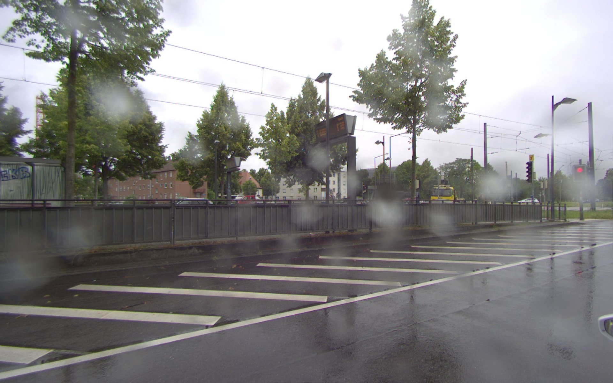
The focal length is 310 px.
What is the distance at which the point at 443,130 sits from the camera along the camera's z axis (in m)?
11.6

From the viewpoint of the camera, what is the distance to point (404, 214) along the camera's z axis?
10.6 meters

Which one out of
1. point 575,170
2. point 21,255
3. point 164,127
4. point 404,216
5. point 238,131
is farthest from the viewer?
point 238,131

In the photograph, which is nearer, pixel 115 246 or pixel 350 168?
pixel 115 246

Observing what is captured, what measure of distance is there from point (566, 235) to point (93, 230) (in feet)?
47.3

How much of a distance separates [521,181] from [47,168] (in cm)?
2779

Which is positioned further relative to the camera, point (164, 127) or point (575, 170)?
point (164, 127)

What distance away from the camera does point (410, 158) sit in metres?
11.5

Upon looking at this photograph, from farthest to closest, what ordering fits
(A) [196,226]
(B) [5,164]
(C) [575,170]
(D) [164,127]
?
(D) [164,127]
(C) [575,170]
(B) [5,164]
(A) [196,226]

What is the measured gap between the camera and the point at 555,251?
26.9 feet

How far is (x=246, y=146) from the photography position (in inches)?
1307

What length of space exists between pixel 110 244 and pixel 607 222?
21010 mm

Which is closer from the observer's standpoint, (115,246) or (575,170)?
(115,246)

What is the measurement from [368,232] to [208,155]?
881 inches

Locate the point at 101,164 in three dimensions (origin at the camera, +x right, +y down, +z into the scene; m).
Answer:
(-17.53, -2.34, 26.53)

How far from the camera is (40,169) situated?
49.8 ft

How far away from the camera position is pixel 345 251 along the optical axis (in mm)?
8493

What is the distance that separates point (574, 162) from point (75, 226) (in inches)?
942

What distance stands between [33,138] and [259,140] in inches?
674

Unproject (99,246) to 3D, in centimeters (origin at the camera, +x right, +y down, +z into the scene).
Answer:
(-403, 97, 604)

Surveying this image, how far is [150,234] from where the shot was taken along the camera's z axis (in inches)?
254

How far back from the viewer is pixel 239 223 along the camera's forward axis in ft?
24.6

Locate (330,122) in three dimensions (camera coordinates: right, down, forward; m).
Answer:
(0.71, -2.19, 10.02)
